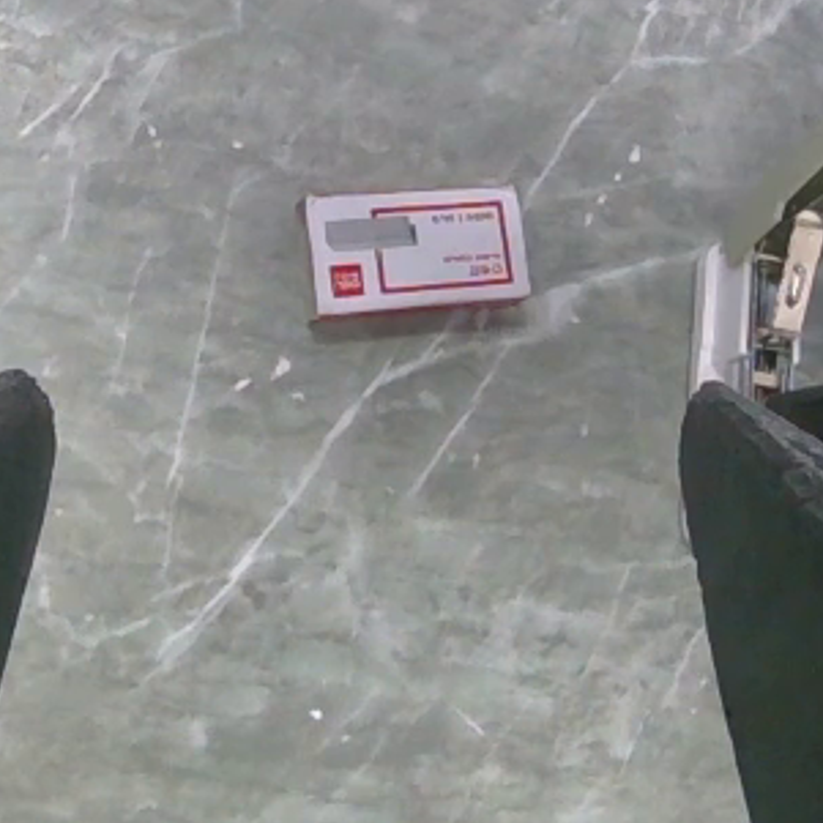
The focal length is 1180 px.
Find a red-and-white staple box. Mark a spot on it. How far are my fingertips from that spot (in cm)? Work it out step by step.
Where the fingertips would meet: at (361, 403), depth ≈ 14.9 cm
Red-and-white staple box: at (414, 255), depth ≈ 36.6 cm
Ahead = object depth - fingertip depth = 36.6 - 14.9 = 21.7 cm
Right of the fingertips ≈ 0.7 cm
Down from the fingertips ≈ -2.0 cm
Total distance = √(ahead² + right² + down²) = √(21.7² + 0.7² + (-2.0)²) = 21.8 cm
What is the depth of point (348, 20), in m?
0.395
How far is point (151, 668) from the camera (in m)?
0.335
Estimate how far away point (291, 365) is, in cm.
36.5
